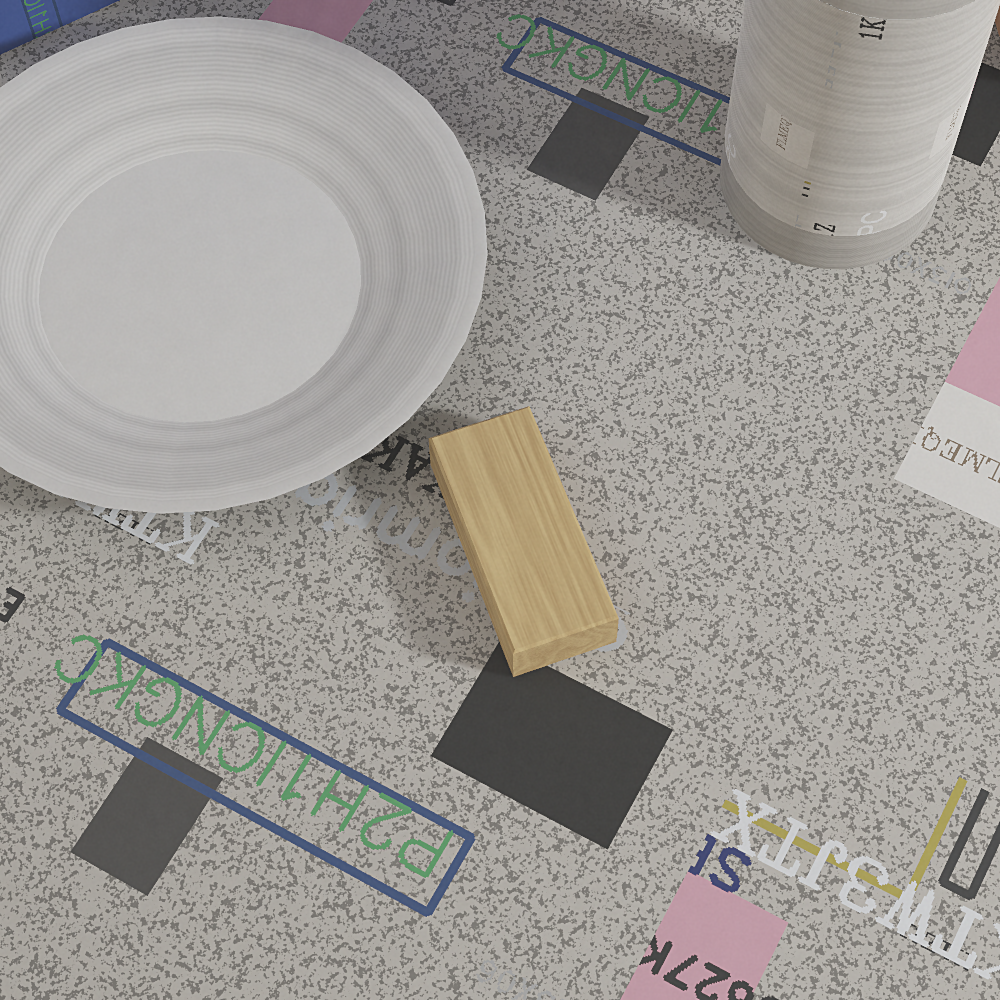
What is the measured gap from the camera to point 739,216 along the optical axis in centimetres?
51.3

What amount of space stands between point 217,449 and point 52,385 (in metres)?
0.046

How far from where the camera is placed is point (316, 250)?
0.508 metres

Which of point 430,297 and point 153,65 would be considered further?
point 153,65

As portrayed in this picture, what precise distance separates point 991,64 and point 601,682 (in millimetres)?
209

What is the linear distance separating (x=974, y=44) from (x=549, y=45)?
0.137m

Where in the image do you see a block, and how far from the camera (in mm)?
[523, 541], 459 mm

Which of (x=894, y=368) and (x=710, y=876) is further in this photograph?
(x=894, y=368)

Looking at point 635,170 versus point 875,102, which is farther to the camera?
point 635,170

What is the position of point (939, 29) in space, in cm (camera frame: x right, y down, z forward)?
(9.4, -10.1, 42.9)

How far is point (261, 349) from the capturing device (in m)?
0.495

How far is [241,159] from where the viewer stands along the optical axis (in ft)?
1.711

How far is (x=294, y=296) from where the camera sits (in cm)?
50.2

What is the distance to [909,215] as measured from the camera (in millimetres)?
496

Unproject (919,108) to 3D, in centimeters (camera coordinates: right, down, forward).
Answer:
(9.5, -8.9, 45.3)

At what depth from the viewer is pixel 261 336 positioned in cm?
49.7

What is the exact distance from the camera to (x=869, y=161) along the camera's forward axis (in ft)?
1.536

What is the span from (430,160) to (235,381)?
75 millimetres
